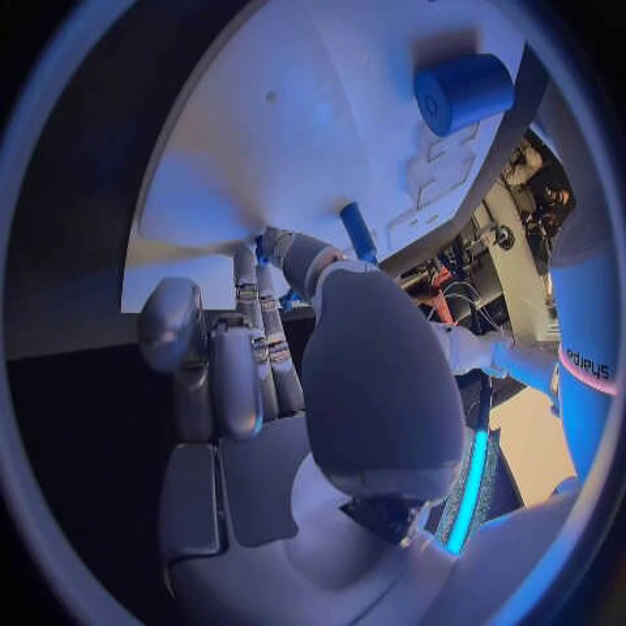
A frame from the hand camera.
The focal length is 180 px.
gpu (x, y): No gpu in this image
